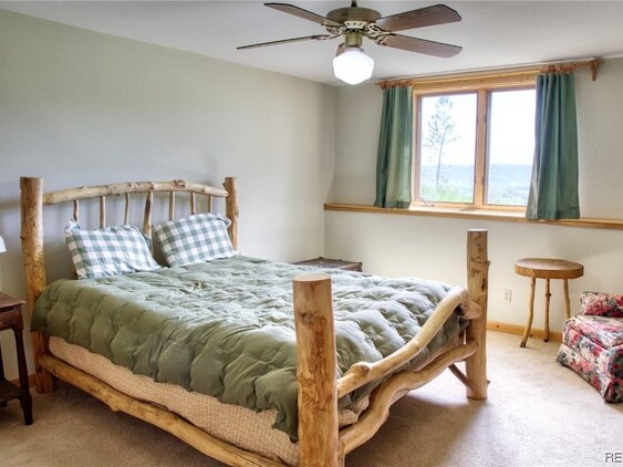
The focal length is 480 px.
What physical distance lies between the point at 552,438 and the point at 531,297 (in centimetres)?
153

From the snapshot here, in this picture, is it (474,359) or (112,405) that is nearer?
(112,405)

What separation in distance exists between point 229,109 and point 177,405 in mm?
2819

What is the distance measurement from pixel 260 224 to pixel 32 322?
7.19 ft

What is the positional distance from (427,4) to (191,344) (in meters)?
2.17

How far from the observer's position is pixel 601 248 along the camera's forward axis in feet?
12.4

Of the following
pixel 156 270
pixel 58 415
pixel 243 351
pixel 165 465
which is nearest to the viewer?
pixel 243 351

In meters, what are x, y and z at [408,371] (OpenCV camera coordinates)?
(0.46, 0.66, 2.28)

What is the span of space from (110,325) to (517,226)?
3325 millimetres

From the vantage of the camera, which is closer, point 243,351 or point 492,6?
point 243,351

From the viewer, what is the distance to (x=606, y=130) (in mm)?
3809

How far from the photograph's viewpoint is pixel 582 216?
395cm

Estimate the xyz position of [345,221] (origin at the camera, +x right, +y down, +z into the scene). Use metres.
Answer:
(0.38, -0.13, 5.26)

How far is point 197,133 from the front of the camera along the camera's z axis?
402 centimetres

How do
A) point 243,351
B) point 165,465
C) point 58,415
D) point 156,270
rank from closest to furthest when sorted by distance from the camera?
1. point 243,351
2. point 165,465
3. point 58,415
4. point 156,270

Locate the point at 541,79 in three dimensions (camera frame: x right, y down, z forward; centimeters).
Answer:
(190, -128, 394)

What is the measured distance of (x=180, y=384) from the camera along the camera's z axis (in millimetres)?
2061

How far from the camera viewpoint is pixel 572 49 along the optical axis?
351cm

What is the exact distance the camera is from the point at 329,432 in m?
1.68

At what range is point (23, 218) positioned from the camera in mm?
2886

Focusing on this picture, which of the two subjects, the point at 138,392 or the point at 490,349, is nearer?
the point at 138,392

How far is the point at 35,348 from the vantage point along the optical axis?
3.03 meters

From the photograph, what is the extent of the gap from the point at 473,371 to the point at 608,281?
166 centimetres
